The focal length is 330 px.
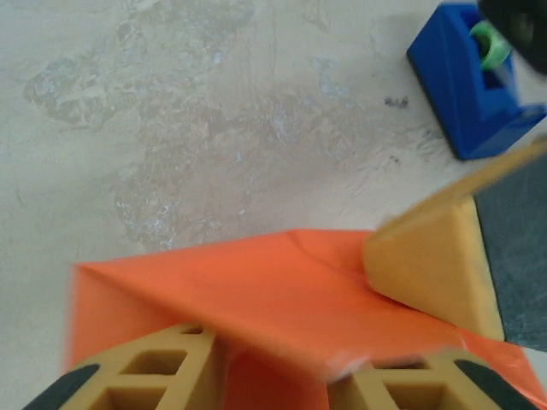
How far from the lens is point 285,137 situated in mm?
319

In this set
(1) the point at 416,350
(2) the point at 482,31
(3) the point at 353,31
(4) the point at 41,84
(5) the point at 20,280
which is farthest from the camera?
(3) the point at 353,31

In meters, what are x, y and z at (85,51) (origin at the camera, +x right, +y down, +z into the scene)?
(-0.178, -0.146, 0.318)

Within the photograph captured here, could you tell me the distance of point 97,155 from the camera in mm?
280

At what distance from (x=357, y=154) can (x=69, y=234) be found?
0.260 metres

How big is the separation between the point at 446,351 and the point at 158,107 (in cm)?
30.3

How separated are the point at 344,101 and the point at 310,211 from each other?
5.25 inches

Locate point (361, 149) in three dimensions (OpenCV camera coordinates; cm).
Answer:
(9.0, -5.3, 32.9)

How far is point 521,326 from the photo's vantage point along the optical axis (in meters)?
0.078

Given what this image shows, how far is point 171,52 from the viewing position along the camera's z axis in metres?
0.335

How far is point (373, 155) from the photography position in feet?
1.078

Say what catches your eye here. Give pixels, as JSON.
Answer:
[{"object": "plain bright orange matte paper", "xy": [255, 286]}]

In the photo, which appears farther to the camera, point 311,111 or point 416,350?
point 311,111

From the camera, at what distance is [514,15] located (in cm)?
11.6

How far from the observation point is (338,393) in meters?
0.071

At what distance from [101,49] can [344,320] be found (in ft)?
1.150

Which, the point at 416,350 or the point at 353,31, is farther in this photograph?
the point at 353,31

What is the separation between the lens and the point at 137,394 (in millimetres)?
59
